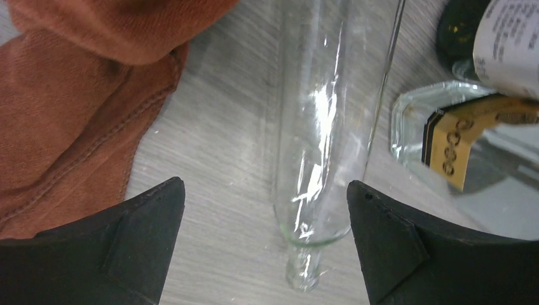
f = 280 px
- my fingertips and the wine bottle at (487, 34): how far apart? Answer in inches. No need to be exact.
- 6 in
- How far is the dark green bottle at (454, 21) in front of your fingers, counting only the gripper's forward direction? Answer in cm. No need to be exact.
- 10 cm
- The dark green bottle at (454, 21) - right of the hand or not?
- yes
